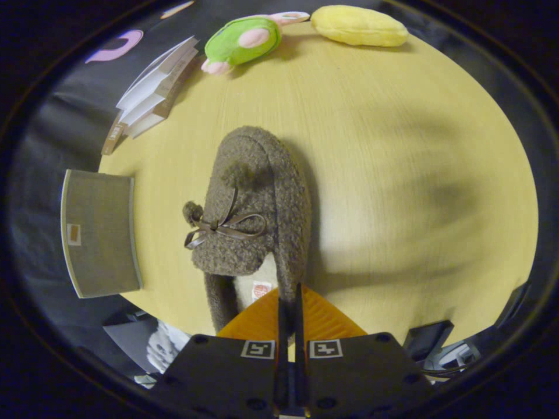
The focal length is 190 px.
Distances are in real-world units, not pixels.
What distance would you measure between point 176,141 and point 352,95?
0.295 m

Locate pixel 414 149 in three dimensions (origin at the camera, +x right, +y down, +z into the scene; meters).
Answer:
(0.135, -0.073, 0.150)

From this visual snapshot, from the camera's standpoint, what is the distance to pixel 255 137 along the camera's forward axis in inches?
5.99

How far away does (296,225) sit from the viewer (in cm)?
13.4

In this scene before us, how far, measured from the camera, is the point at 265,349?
0.192 feet

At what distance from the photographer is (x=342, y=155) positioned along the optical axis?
0.587 ft

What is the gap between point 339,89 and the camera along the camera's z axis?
0.619ft

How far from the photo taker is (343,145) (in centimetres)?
18.0

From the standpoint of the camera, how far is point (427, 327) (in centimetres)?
11.3

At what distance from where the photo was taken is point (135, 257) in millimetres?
315

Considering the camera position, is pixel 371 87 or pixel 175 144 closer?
pixel 371 87

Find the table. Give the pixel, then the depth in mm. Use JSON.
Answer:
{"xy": [383, 146], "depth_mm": 164}

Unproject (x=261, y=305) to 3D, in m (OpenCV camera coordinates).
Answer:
(-0.013, 0.072, 0.112)

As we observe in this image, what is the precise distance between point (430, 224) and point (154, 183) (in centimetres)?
41.6

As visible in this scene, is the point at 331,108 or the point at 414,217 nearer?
the point at 414,217

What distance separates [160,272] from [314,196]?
0.959 ft

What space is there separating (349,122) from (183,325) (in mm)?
426

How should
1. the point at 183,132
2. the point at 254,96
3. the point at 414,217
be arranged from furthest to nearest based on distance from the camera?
the point at 183,132 → the point at 254,96 → the point at 414,217
